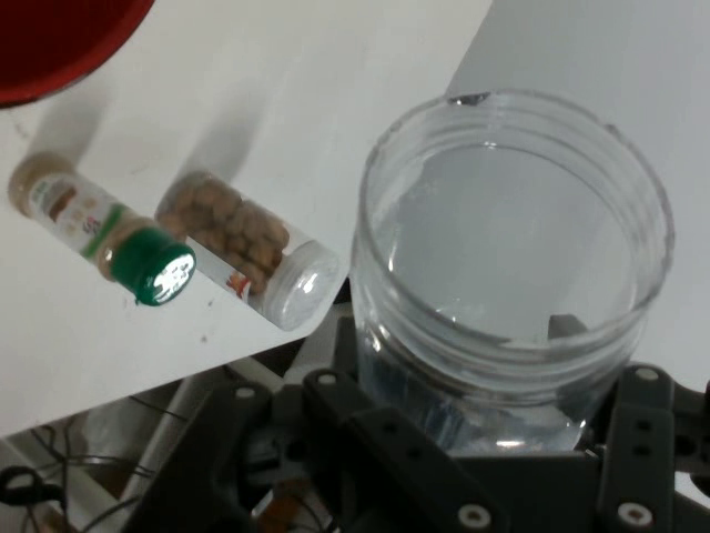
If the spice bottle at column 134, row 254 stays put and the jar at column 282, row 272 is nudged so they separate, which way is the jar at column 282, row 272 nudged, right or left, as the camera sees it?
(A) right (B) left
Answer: A
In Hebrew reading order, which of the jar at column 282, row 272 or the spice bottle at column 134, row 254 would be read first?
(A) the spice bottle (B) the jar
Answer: B
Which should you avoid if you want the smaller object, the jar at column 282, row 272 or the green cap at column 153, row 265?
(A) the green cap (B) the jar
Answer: B
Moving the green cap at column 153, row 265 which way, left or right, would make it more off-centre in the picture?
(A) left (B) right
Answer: A
